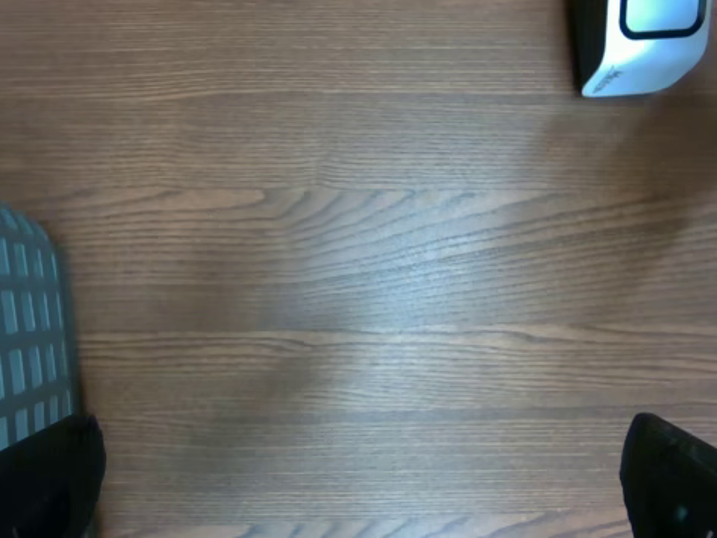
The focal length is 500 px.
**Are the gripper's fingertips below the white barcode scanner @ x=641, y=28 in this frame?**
Yes.

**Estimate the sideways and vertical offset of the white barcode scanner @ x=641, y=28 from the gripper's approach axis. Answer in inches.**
Move the gripper 9.0 inches to the right and 2.8 inches up.

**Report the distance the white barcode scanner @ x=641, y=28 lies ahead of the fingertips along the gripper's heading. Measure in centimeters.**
36.9 centimeters along the approach axis.

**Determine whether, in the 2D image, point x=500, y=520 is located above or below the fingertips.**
In the 2D image, point x=500, y=520 is below the fingertips.

